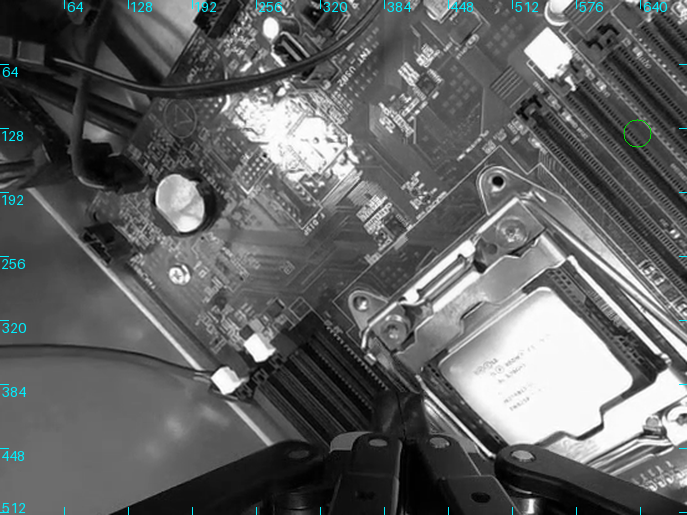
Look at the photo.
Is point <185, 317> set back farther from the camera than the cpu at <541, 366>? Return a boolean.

True

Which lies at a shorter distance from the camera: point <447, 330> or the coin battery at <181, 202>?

point <447, 330>

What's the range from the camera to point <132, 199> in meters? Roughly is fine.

0.18

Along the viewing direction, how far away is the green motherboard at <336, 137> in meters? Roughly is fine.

0.15

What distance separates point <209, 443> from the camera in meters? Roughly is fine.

0.17

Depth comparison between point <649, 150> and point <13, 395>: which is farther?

point <13, 395>

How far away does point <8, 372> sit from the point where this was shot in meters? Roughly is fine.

0.14

